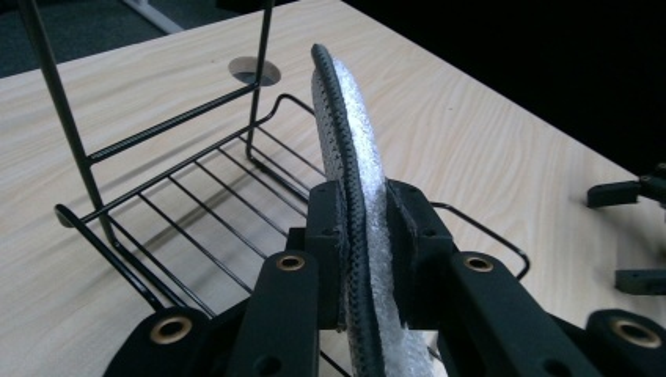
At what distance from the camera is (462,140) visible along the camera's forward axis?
14.05 inches

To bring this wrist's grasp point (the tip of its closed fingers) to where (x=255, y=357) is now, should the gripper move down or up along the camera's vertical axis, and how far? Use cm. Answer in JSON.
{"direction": "down", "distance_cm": 1.7}

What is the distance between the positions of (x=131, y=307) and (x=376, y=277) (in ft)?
0.47

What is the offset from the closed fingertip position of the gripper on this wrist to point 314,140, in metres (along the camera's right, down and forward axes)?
(-0.025, -0.048, 0.176)

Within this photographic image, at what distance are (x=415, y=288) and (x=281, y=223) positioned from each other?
157 millimetres

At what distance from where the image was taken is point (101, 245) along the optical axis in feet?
0.42

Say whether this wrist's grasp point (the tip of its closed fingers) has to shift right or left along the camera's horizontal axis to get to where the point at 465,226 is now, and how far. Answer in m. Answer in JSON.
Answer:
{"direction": "right", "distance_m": 0.098}

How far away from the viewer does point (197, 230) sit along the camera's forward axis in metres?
0.21

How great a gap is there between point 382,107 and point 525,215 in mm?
170

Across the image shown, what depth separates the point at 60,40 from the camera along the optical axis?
1348 mm

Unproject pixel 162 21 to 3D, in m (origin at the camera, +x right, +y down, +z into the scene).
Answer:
(-0.816, -0.802, 1.618)

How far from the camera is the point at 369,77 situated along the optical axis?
0.38m

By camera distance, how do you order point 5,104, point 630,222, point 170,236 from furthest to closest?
point 630,222
point 5,104
point 170,236

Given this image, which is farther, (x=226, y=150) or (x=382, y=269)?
(x=226, y=150)

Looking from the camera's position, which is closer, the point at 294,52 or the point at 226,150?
the point at 226,150

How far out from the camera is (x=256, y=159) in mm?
252

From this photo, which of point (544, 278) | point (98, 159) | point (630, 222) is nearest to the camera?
point (98, 159)

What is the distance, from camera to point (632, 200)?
32.6cm

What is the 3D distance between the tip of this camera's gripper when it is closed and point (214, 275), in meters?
0.12

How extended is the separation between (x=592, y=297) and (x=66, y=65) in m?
0.45

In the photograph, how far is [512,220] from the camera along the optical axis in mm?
298

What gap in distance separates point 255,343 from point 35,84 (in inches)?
11.62

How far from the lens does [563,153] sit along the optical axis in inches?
15.94

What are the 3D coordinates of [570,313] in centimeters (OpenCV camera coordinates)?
(17.6, 9.2, 25.0)

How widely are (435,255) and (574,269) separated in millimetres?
276

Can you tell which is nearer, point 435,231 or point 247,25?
point 435,231

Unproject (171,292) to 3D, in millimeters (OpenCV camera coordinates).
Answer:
(-84, 54, 177)
